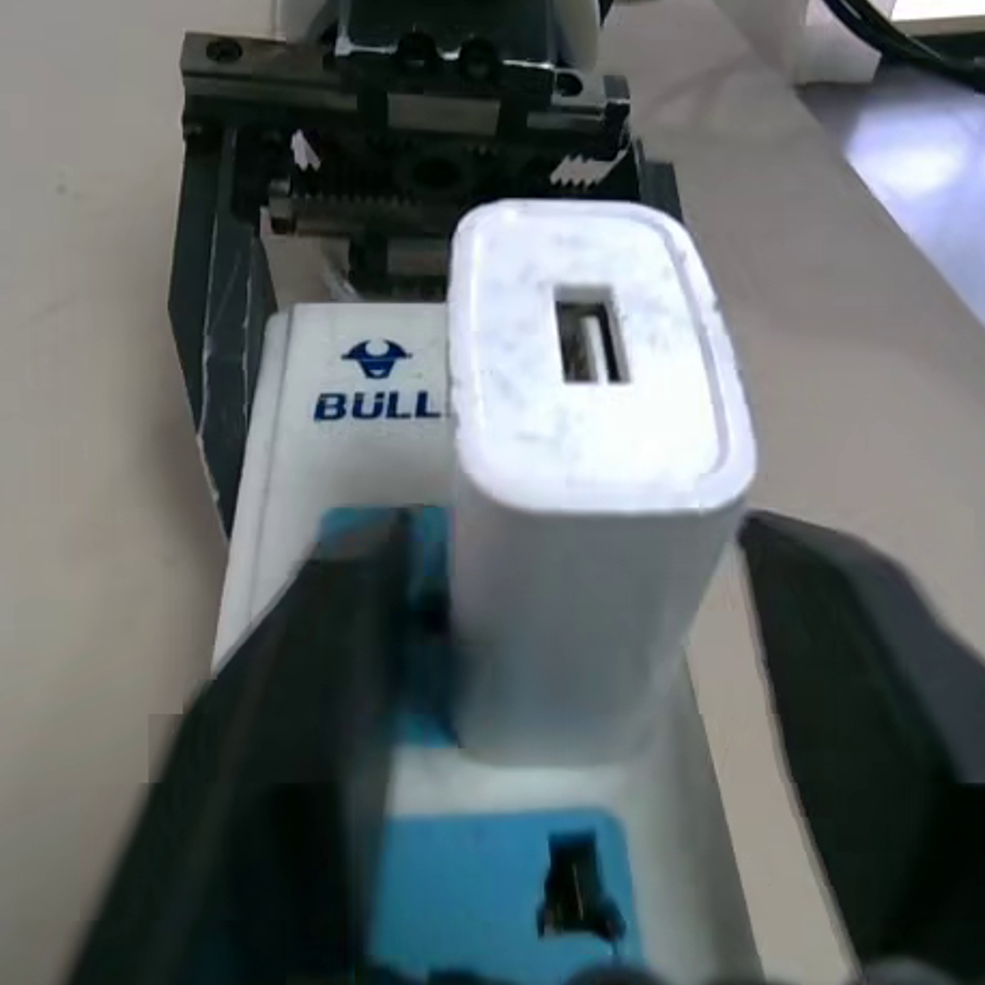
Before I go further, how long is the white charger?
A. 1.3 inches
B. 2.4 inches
B
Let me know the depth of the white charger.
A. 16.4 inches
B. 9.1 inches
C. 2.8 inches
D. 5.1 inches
C
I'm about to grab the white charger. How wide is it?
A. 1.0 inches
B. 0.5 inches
A
